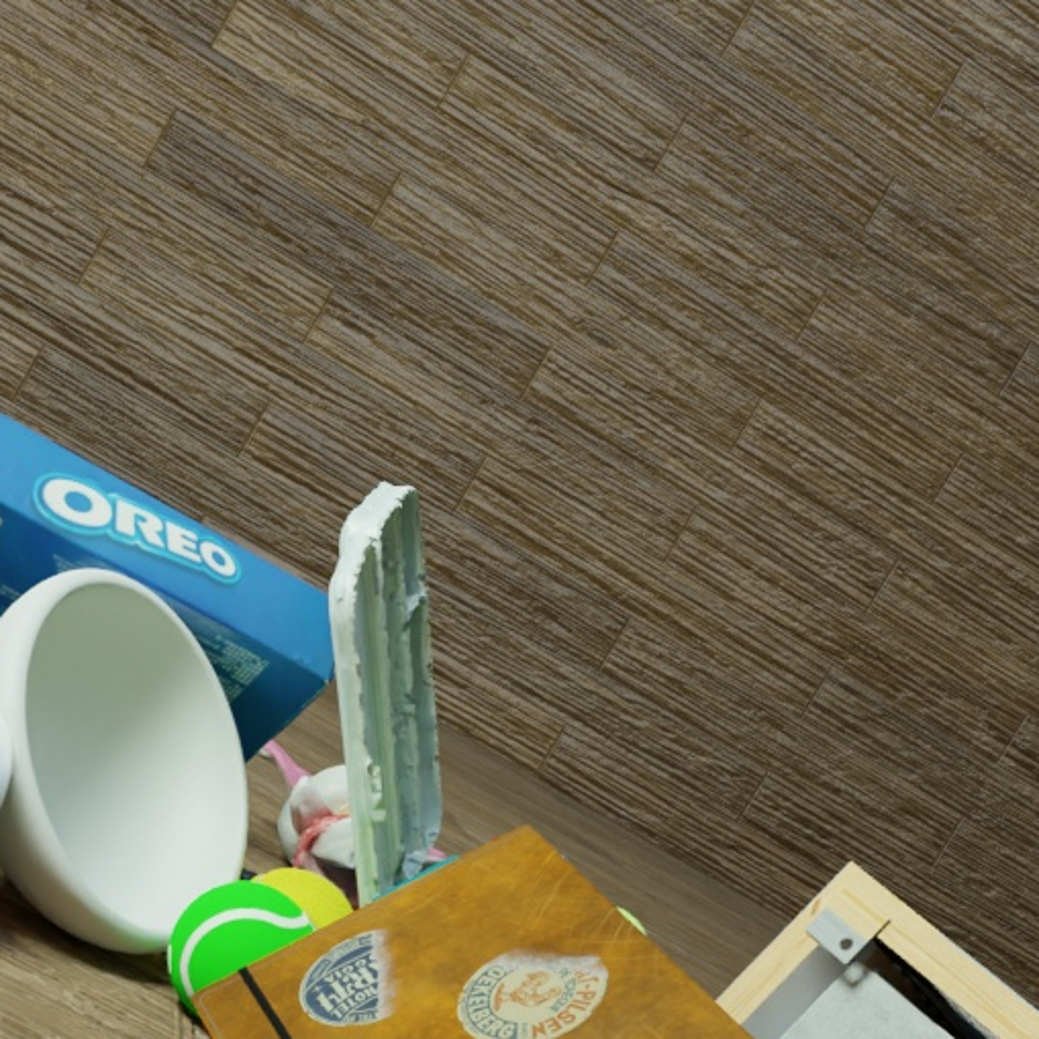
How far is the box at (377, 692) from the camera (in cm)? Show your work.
Endpoints: (369, 494), (398, 887)
Real size ≈ 19.9 cm
Apparent size = √((398 - 369)² + (887 - 494)²) = 394 px
Focal length ≈ 1870 px
Distance from the camera = focal length · real size / apparent size = 1870 · 19.9 / 394 = 94.4 cm
